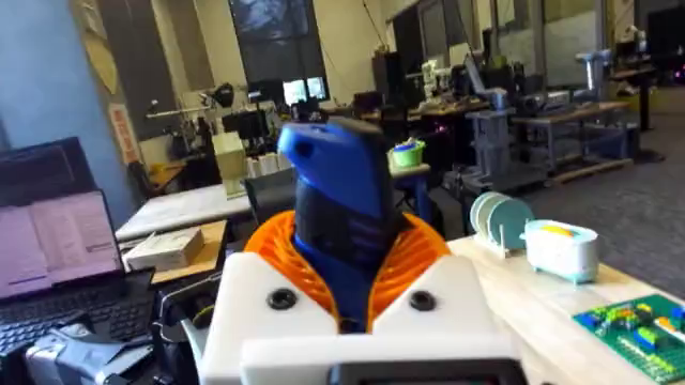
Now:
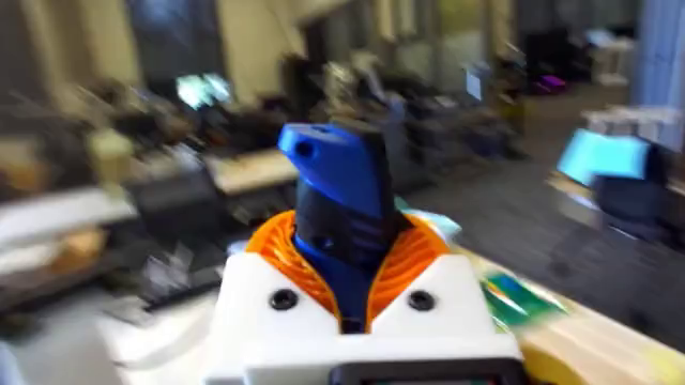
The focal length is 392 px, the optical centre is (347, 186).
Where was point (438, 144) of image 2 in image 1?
[547, 143]
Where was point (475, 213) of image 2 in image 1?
[596, 222]
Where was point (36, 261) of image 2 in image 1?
[172, 246]
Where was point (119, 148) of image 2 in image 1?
[234, 146]
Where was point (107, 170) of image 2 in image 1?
[224, 166]
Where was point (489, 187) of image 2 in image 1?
[613, 193]
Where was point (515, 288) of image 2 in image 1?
[674, 314]
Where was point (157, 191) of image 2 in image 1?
[269, 188]
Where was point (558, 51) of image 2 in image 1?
out of view
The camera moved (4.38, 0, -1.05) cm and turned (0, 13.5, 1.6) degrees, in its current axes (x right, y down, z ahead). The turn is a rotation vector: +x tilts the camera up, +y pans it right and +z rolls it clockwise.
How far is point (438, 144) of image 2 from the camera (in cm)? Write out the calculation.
Match in image 1: (547, 143)
Lens distortion: small
With the camera's turn undone = (547, 143) rotated by (0, -13.5, -1.6) degrees = (440, 143)
Shift in x = 440 − 438 = 2 px, too small to triangulate
Depth by eye ≈ 376.4 cm
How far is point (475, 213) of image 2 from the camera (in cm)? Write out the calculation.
Match in image 1: (596, 222)
Lens distortion: small
With the camera's turn undone = (596, 222) rotated by (0, -13.5, -1.6) degrees = (482, 213)
Shift in x = 482 − 475 = 7 px, too small to triangulate
Depth by eye ≈ 283.6 cm
